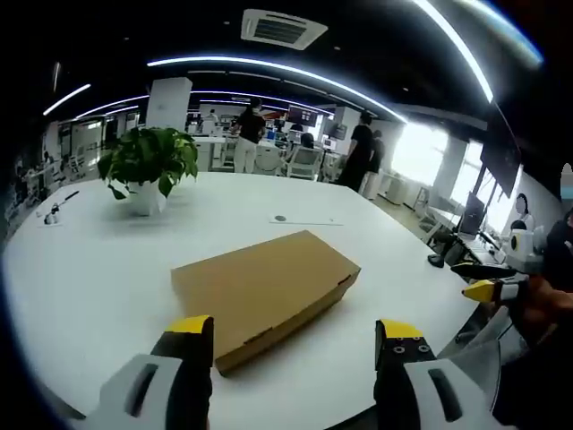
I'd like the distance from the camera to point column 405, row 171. 13.8 feet
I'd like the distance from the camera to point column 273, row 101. 17.3 feet
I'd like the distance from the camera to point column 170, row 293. 1.0 feet
